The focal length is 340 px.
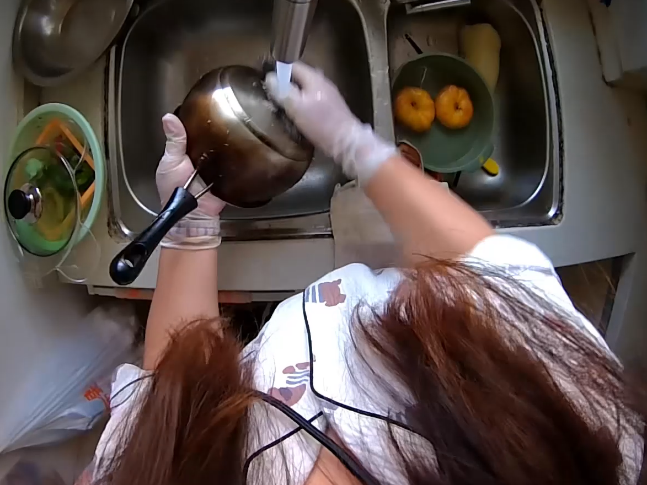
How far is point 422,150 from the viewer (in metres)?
0.600

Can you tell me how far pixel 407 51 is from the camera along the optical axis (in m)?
0.574

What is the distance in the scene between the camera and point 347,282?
1.107ft

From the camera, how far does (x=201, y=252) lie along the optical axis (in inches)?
13.38

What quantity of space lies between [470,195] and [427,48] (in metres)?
0.305

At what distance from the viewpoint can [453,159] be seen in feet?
1.889

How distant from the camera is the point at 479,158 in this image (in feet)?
1.823

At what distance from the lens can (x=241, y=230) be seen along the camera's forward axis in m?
0.640

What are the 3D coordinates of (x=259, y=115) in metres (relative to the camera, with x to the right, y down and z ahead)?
(-0.065, -0.130, 0.327)

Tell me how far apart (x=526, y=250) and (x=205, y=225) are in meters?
0.328

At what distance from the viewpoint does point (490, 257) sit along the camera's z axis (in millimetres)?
276

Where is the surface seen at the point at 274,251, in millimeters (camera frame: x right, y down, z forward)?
(-69, 12, 483)

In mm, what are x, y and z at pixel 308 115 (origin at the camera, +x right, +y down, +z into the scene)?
(-14, -133, 340)

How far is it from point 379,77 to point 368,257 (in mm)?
264

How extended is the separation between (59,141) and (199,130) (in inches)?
11.16

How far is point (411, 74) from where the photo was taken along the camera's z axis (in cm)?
94.8
